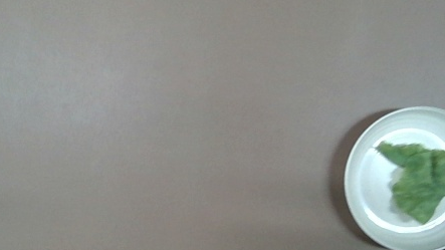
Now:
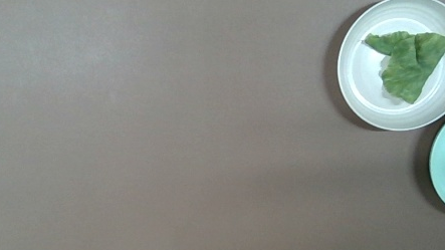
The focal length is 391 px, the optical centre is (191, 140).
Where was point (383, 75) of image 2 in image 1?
[393, 188]
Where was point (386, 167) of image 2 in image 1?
out of view
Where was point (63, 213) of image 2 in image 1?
out of view
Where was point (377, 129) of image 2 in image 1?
[381, 246]
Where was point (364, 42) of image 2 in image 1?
[376, 149]
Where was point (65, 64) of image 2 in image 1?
[48, 121]
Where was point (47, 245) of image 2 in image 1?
out of view
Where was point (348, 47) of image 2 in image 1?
[358, 152]
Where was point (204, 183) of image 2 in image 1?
out of view
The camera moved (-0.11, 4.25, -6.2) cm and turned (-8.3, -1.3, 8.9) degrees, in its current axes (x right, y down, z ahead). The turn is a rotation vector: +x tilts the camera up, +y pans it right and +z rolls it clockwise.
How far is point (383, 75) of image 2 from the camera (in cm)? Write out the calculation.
Same point in image 1: (393, 188)
Lens distortion: small
Corrected for the turn = (393, 188) rotated by (8.3, 1.3, -8.9) degrees = (405, 99)
Parallax in y = 99 − 75 = 24 px
Pixels from centre = 99 − 140 = -41 px
Depth = (focal length × move down − pixels from centre × move ahead) ÷ parallax = (391 × 4.25 − (-41) × (-6.2)) ÷ 24 = (1661.75 − 254.2) ÷ 24 = 1407.55 ÷ 24 = 58.6 cm
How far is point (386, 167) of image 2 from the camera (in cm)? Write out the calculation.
Same point in image 1: out of view, so can't triangulate
Depth by eye ≈ 62.1 cm
